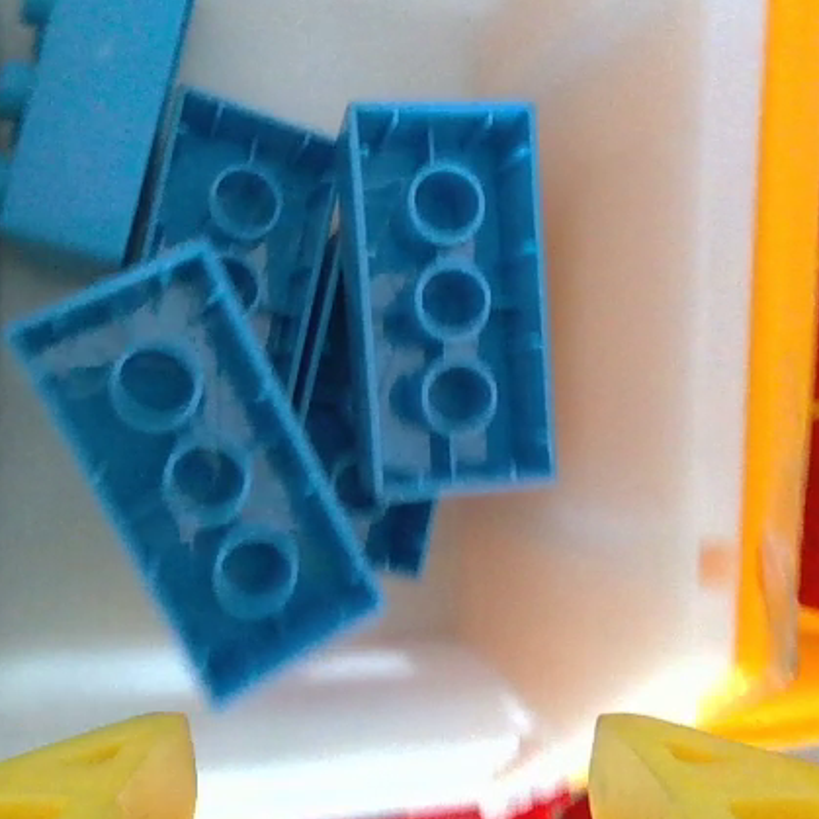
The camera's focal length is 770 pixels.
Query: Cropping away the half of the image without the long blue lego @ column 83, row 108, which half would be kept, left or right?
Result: left
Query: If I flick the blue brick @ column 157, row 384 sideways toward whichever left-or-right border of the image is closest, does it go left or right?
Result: left
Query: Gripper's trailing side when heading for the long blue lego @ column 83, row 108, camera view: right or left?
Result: right
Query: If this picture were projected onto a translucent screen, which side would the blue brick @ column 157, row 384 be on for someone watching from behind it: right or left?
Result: right
